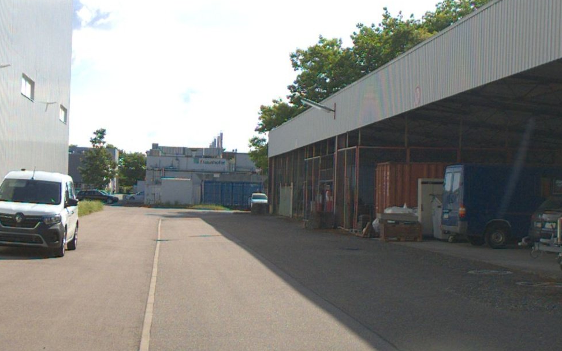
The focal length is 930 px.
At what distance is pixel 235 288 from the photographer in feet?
49.3

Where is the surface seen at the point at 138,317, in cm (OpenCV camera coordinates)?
(-180, 171, 1165)

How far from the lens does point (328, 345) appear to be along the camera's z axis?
953cm

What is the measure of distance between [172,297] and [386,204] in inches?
857

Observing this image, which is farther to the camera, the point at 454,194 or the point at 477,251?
the point at 454,194

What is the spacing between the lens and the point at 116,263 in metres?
19.4

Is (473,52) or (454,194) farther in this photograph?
(454,194)

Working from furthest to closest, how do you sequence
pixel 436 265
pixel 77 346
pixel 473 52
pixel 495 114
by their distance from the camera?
pixel 495 114, pixel 473 52, pixel 436 265, pixel 77 346

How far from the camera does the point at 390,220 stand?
33.3 metres

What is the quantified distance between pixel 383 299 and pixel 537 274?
5422 mm

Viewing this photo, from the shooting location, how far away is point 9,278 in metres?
15.1

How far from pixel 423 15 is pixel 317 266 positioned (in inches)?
2415

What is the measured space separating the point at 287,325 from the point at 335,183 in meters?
29.8

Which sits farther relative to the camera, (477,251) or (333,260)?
(477,251)

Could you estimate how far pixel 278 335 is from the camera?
10.3 meters

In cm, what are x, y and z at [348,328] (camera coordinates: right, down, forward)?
(76, 166, 1071)

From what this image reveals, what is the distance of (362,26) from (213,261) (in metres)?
60.2

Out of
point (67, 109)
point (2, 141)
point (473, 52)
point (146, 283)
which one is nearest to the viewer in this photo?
point (146, 283)

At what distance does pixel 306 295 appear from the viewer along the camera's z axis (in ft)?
46.2

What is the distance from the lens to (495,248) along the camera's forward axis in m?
26.4

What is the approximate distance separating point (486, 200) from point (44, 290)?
16245 millimetres

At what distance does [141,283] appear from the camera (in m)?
15.7

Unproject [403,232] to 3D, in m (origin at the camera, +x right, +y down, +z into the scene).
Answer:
(3.89, 1.76, 30.30)
